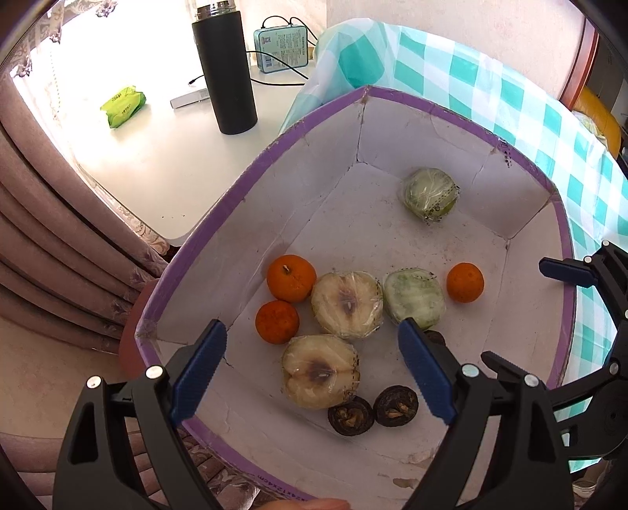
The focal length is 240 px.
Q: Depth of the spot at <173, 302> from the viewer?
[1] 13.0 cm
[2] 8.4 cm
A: [1] 13.0 cm
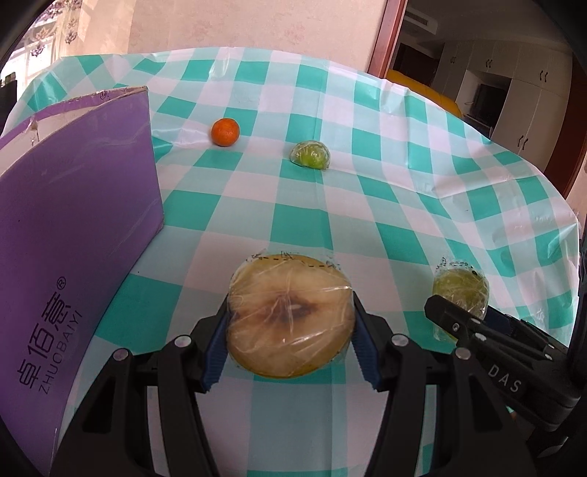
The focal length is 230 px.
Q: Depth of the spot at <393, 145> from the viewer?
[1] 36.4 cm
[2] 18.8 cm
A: [1] 36.4 cm
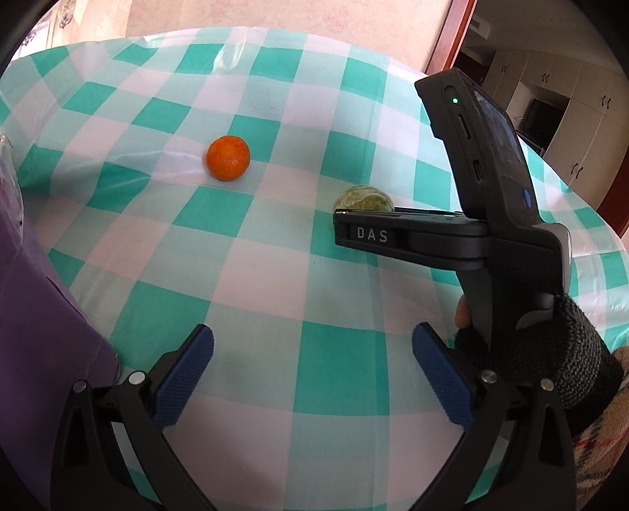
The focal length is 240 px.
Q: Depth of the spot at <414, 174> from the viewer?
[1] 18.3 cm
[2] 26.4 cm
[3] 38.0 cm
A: [2] 26.4 cm
